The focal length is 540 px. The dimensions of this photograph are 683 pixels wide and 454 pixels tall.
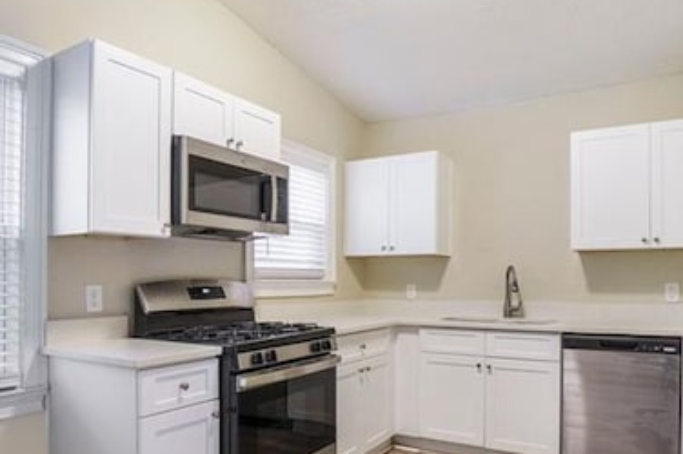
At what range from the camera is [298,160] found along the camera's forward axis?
3.94m

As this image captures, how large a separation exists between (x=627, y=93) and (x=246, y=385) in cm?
313

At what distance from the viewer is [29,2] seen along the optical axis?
2417 mm

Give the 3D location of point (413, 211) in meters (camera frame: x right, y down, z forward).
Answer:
(0.54, -0.10, 4.02)

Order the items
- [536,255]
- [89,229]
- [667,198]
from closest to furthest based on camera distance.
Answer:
[89,229]
[667,198]
[536,255]

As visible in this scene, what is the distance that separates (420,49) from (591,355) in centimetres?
216

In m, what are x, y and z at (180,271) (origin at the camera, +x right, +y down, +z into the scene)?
(-0.85, 0.25, 2.97)

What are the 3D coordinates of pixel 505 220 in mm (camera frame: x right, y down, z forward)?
(1230, -40, 3992)

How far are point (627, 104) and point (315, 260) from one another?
241 centimetres

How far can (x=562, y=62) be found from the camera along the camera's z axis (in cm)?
351

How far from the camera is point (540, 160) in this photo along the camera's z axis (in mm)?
3899

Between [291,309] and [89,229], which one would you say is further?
[291,309]

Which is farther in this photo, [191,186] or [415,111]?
[415,111]

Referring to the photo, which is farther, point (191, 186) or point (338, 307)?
point (338, 307)

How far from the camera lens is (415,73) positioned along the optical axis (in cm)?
387

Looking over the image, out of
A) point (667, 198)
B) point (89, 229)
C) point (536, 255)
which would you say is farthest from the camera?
point (536, 255)

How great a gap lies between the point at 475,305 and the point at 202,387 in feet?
7.94

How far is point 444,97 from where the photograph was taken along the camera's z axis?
4105 millimetres

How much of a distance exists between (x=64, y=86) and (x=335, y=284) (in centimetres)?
232

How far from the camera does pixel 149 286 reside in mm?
2737

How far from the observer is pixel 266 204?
2957mm

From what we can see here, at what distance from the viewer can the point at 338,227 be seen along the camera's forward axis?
428cm

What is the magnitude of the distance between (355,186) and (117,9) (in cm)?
206
